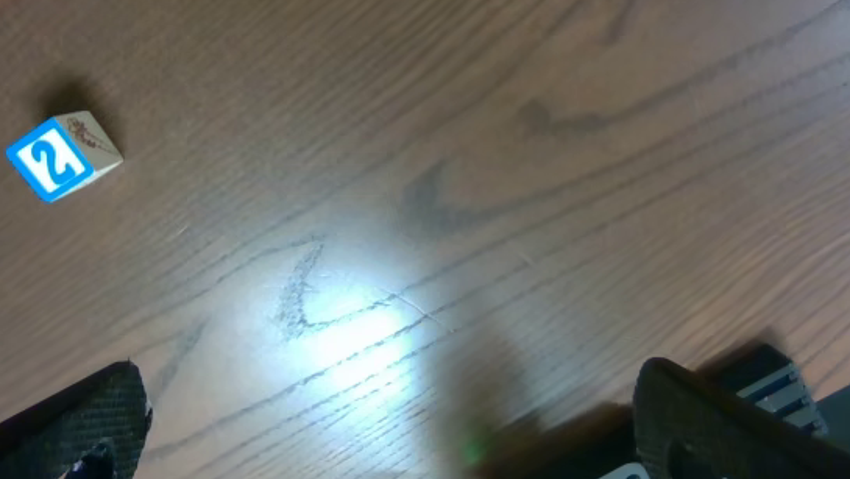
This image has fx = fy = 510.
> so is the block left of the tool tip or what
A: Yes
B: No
A
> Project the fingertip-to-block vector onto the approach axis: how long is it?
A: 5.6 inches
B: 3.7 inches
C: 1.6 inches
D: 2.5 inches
A
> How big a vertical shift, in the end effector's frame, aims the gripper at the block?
up by 0.1 inches
